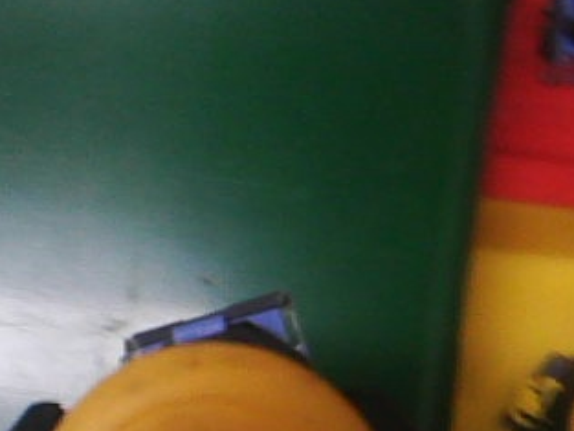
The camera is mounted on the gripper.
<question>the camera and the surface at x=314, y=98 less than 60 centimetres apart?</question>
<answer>Yes</answer>
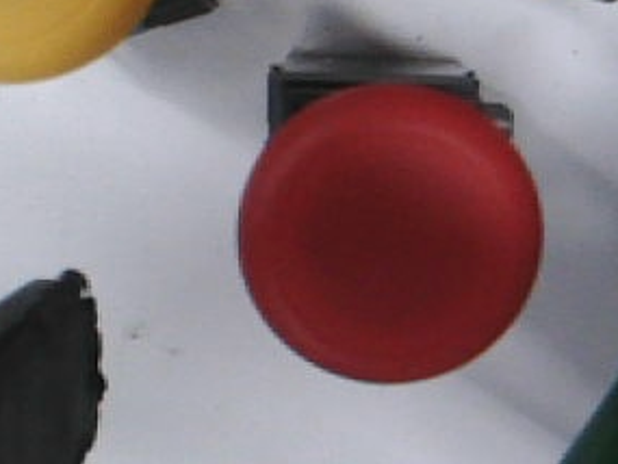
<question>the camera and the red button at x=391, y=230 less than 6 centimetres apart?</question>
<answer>No</answer>
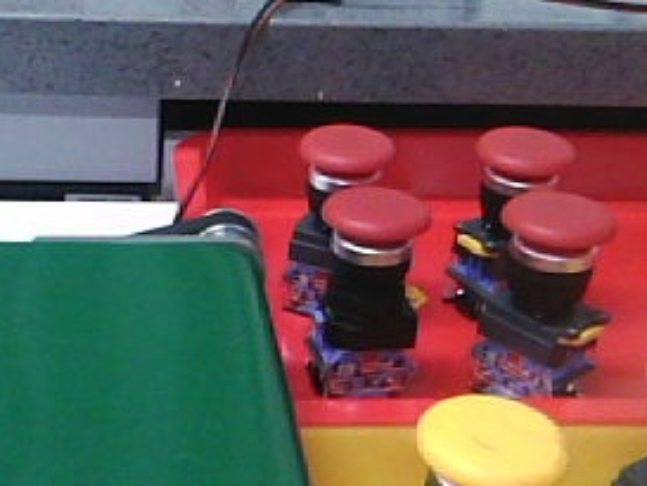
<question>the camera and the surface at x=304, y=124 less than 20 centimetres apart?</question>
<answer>No</answer>
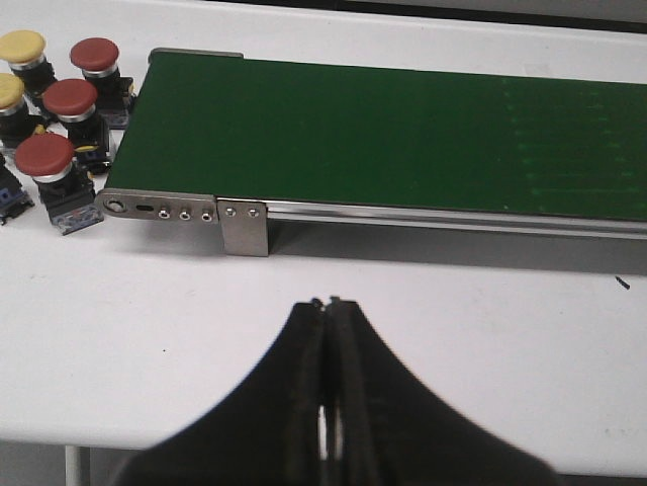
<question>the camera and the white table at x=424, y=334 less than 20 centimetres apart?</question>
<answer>No</answer>
